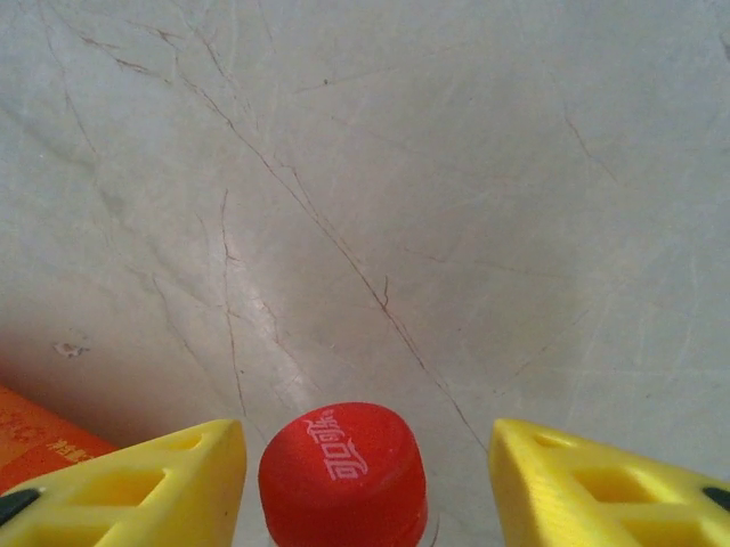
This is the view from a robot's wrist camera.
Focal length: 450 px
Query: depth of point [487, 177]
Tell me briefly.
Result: The distance from the camera to point [487, 177] is 9.2 cm.
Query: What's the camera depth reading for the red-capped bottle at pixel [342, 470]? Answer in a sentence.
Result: The estimated depth of the red-capped bottle at pixel [342, 470] from the camera is 8.2 cm.
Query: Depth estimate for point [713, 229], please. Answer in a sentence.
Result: From the viewpoint of this photo, point [713, 229] is 8.7 cm away.
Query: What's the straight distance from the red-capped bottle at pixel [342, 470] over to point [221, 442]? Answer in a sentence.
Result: The straight-line distance between the red-capped bottle at pixel [342, 470] and point [221, 442] is 2.3 cm.
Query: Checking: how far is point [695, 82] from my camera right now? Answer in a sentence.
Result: The distance between the camera and point [695, 82] comes out to 8.1 cm.
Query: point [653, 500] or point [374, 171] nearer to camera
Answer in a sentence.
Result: Between point [653, 500] and point [374, 171], the one that comes first in depth is point [653, 500].
